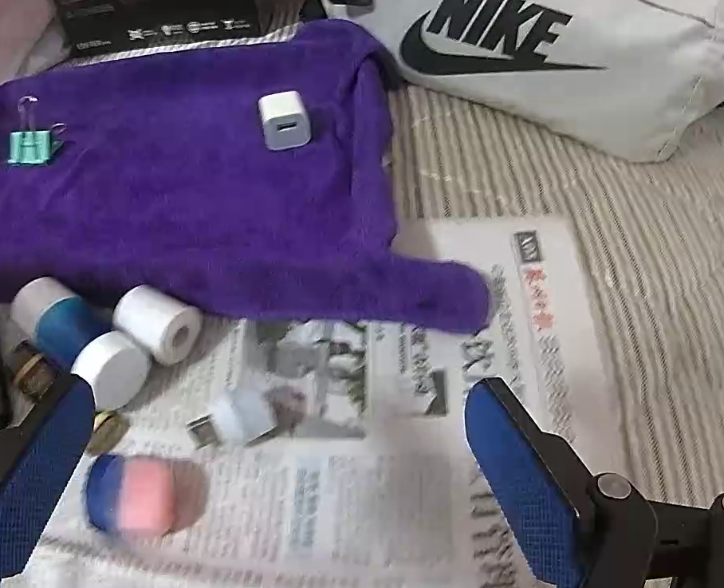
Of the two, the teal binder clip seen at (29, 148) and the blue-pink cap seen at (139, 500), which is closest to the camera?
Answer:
the blue-pink cap
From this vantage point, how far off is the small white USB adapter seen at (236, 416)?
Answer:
190 mm
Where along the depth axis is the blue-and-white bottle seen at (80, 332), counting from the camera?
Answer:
197 mm
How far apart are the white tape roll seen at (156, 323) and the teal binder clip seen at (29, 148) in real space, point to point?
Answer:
224 mm
